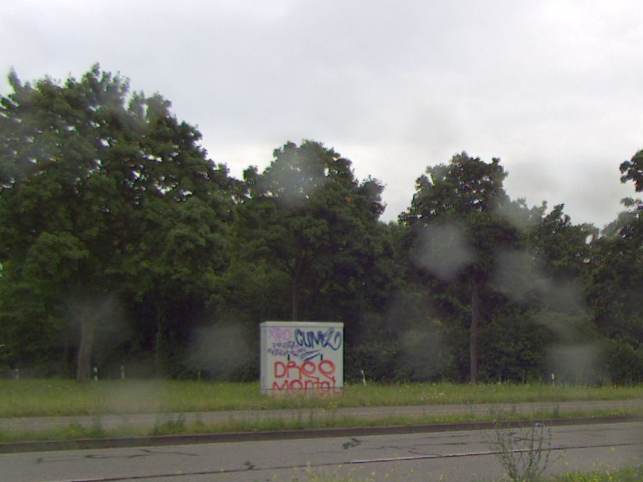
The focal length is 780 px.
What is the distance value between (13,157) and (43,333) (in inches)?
1303

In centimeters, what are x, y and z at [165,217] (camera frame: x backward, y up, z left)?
(-3545, 90, 649)

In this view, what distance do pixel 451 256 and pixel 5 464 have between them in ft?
98.1

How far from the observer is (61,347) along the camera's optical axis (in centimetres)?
6398

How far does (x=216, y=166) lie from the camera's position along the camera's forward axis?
3799 centimetres

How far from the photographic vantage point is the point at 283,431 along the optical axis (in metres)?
13.9

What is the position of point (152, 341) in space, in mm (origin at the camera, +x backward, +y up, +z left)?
(-54954, -6632, 11130)

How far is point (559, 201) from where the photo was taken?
53.4m

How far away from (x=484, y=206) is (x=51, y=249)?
2180 cm

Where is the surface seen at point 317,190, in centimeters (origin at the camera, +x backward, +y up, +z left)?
(-4439, 263, 9)

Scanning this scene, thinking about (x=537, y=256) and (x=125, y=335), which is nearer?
(x=537, y=256)

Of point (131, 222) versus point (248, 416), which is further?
point (131, 222)

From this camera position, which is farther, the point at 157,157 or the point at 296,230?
the point at 296,230

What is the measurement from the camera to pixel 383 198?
4995cm

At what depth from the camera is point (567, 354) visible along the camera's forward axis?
38714 mm

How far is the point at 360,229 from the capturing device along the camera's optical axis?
45.9 metres

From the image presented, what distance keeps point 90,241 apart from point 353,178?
1836 cm

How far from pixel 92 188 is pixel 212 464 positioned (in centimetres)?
2777

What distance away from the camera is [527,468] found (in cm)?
621

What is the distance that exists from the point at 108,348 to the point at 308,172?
905 inches

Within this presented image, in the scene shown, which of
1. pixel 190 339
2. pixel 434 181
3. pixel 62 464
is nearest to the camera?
pixel 62 464

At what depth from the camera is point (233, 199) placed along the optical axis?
44.9 m

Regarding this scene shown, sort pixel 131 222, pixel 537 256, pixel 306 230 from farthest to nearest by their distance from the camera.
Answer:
pixel 537 256 > pixel 306 230 > pixel 131 222
